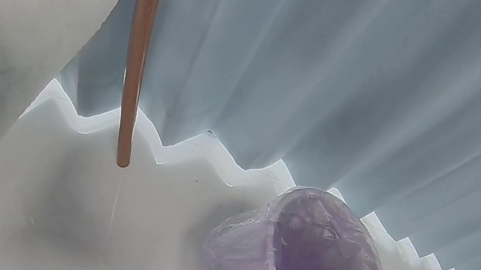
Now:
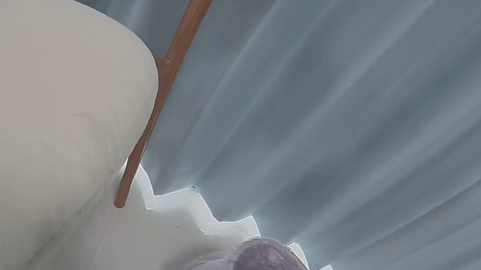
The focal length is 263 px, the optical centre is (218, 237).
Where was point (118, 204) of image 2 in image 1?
[121, 162]
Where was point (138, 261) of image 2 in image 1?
[155, 227]
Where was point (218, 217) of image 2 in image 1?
[243, 165]
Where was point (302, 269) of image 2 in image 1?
[353, 224]
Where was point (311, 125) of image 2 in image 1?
[356, 36]
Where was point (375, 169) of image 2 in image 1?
[437, 93]
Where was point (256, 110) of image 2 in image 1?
[279, 25]
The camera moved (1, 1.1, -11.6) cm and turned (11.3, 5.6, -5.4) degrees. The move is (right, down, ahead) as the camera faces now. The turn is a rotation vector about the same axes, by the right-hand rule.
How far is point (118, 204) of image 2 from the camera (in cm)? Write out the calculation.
In image 1: (121, 162)
Lens distortion: too large to triangulate
Depth ≈ 70.9 cm
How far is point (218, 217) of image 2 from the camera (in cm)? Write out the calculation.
In image 1: (243, 165)
Lens distortion: small
Corrected for the turn = (243, 165) rotated by (-11.3, -5.6, 5.4) degrees = (221, 220)
Shift in x = 221 - 218 = 3 px, too small to triangulate
Depth ≈ 79.8 cm
